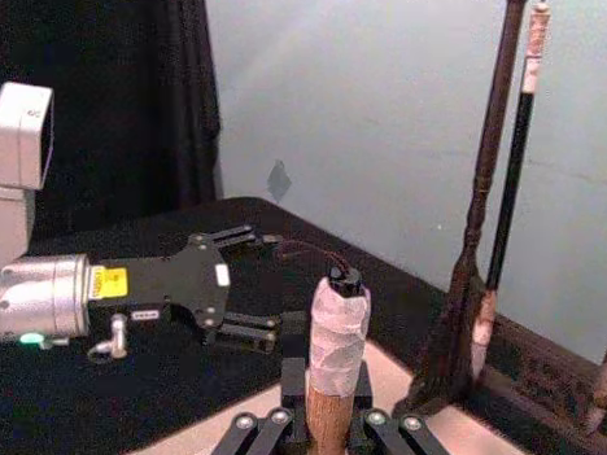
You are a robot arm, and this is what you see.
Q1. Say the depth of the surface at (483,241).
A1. From the lens, the surface at (483,241) is about 55.7 cm away.

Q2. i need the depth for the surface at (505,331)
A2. The range from the camera to the surface at (505,331) is 36.4 cm.

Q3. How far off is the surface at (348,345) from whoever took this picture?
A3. The surface at (348,345) is at a depth of 12.0 cm.

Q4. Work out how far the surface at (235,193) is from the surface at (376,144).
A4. Between the surface at (235,193) and the surface at (376,144), the distance is 41.1 cm.

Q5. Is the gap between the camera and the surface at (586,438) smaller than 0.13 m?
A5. No.

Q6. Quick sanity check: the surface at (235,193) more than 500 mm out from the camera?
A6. Yes.

